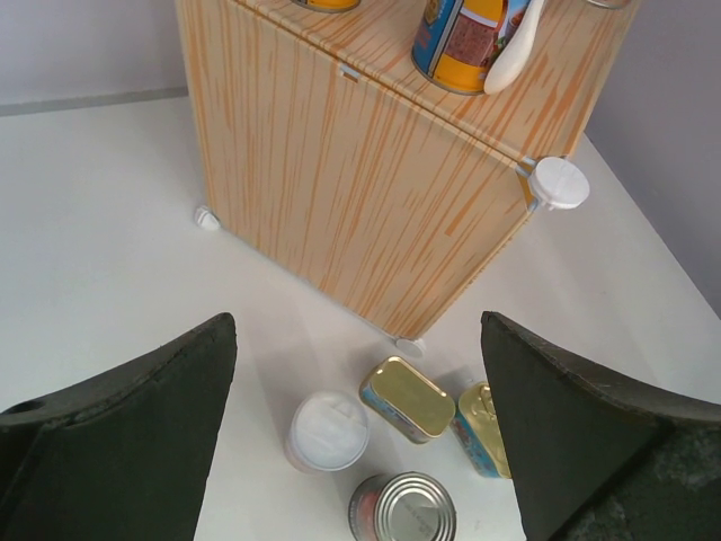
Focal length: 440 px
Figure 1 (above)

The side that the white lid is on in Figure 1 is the right.
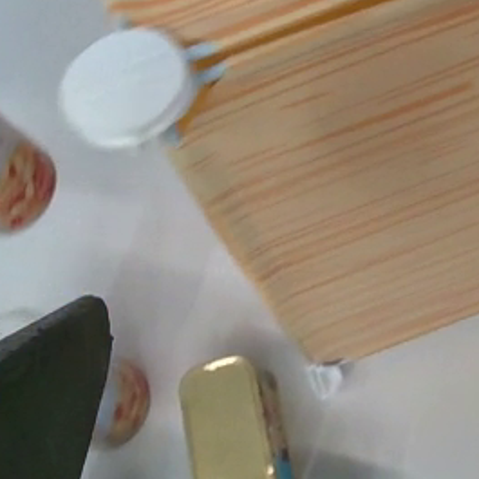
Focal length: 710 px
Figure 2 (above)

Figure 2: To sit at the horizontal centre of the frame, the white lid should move right.
